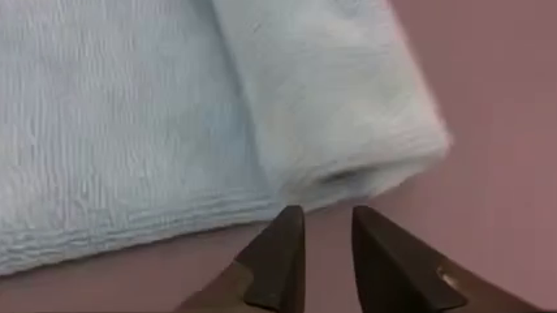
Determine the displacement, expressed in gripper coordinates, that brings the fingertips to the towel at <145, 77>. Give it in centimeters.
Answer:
Move 6.0 centimeters left, 3.1 centimeters up and 4.8 centimeters forward.
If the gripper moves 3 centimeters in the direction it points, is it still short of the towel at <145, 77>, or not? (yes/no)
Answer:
Yes.
